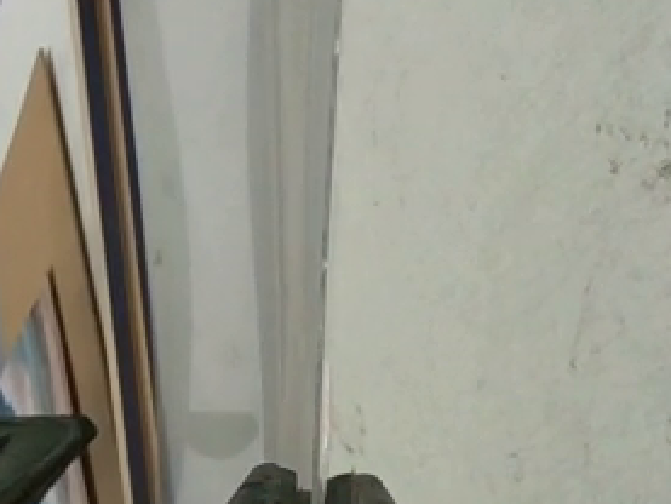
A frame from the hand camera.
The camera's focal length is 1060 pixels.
<question>What's nearer the camera in this picture, point (x=534, y=359) or point (x=136, y=236)?</question>
<answer>point (x=534, y=359)</answer>
<question>does point (x=647, y=408) sit closer to the lens than point (x=248, y=1) does
Reply YES or NO.</question>
<answer>YES</answer>
<question>Estimate the distance that separates point (x=647, y=408) and point (x=534, y=359). I need it in centimeters. Number only.</question>
<answer>3.8</answer>
<question>distance from point (x=488, y=10) to point (x=248, y=1)? I need it in centimeters. Number only.</question>
<answer>15.2</answer>
<question>checking depth order, point (x=580, y=299) or point (x=369, y=250) nearer the camera?</question>
<answer>point (x=580, y=299)</answer>
<question>Quick one: depth of point (x=488, y=10)? I need it in centimeters. Number only.</question>
<answer>24.8</answer>
<question>If I drew a straight line from point (x=136, y=236) to point (x=369, y=250), how long would it be? I need it in centimeters. Number only.</question>
<answer>22.8</answer>
